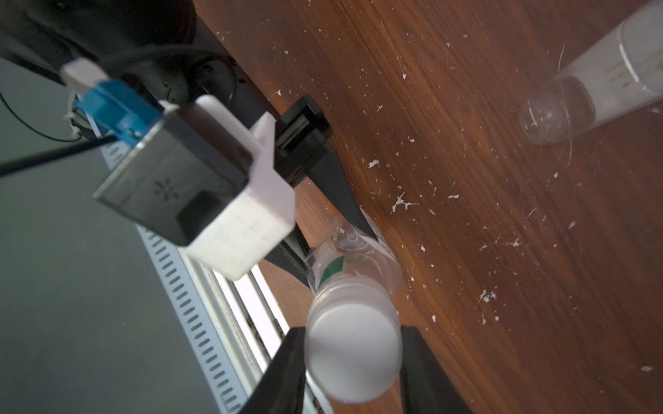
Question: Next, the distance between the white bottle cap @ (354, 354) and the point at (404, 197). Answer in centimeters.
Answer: 23.6

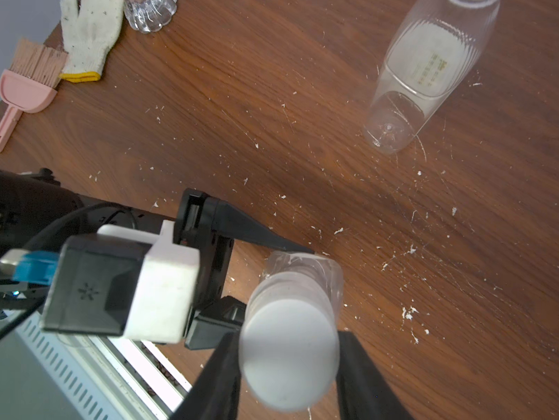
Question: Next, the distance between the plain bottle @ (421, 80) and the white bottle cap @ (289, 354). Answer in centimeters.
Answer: 20.9

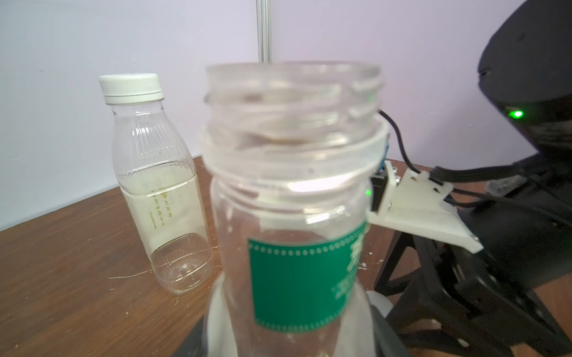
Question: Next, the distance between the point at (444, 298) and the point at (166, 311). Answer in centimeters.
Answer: 24.0

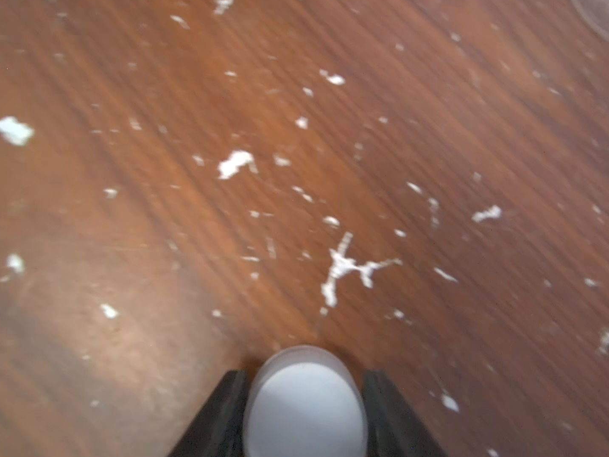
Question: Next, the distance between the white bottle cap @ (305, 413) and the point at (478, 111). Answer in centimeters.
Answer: 14.2

